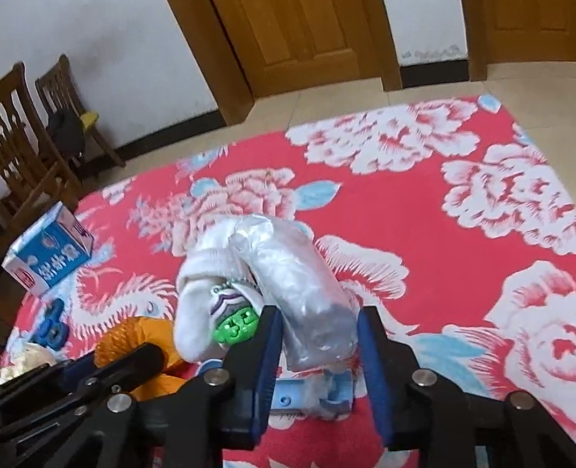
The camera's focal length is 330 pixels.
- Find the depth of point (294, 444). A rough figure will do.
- I'd estimate 13 centimeters.
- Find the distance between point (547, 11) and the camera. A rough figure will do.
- Roughly 105 centimeters from the viewpoint.
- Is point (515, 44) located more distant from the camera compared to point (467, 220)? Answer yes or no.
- Yes
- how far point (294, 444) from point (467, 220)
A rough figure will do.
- About 16 centimeters, straight-line.
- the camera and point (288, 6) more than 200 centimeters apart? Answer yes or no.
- No
